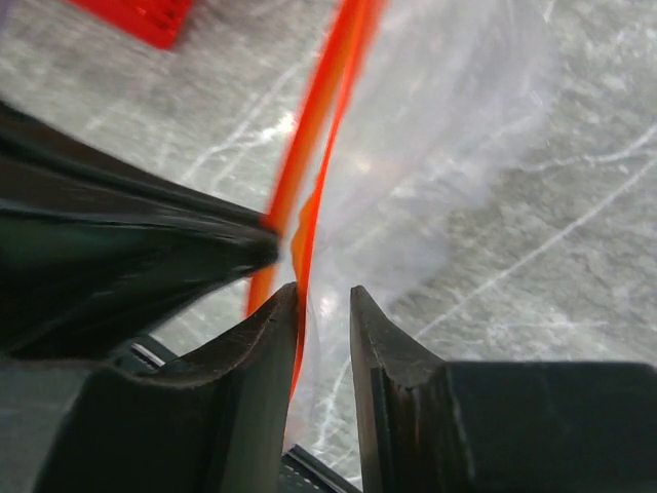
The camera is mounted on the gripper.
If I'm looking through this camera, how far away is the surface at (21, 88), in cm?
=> 50.0
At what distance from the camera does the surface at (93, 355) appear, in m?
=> 0.117
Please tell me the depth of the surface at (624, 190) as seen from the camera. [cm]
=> 34.6
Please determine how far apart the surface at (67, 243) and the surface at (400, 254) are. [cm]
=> 31.9
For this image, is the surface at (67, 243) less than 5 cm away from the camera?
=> No
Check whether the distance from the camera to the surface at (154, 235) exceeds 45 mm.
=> Yes
